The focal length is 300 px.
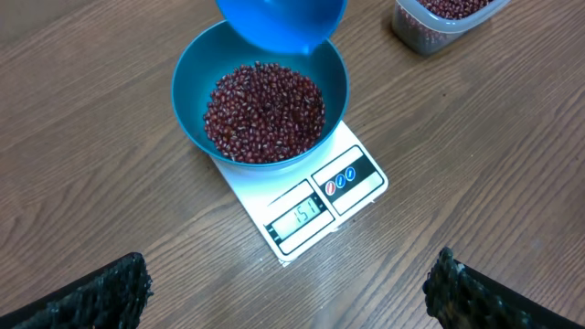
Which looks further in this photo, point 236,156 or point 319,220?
point 319,220

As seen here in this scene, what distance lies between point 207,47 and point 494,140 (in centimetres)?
36.5

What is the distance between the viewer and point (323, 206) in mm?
327

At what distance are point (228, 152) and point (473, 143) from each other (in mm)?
304

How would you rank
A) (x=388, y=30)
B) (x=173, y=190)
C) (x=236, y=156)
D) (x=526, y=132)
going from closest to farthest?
(x=236, y=156)
(x=173, y=190)
(x=526, y=132)
(x=388, y=30)

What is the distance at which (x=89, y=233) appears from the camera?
1.074 feet

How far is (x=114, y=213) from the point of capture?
0.336m

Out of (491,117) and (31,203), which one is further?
(491,117)

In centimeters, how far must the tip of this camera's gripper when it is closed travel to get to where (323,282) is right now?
24.1

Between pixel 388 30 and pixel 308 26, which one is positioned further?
pixel 388 30

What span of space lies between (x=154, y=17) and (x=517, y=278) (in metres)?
0.576

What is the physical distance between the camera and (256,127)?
0.313m

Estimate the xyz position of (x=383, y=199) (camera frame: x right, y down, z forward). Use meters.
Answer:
(0.105, 0.040, 0.348)

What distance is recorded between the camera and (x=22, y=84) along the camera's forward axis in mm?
391

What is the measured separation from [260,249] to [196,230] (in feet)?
0.245

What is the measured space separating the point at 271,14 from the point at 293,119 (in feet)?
0.428

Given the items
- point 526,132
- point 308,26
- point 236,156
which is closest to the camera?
point 308,26

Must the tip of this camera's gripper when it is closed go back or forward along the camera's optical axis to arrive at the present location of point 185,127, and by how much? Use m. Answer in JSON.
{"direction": "forward", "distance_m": 0.168}

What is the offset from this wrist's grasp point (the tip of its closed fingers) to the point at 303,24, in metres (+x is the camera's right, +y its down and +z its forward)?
(0.007, -0.128, 0.102)

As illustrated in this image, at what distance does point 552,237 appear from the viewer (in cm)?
33.7

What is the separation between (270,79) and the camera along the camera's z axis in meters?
0.340

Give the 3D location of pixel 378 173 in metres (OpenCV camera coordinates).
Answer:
(0.098, 0.009, 0.342)

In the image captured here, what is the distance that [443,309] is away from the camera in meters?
0.091

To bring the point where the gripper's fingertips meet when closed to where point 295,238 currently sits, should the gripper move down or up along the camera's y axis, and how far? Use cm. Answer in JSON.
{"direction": "down", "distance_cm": 4.4}

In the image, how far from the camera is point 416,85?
1.320 feet

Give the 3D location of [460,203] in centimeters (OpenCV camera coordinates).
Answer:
(19.6, 4.5, 34.9)

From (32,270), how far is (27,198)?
83mm
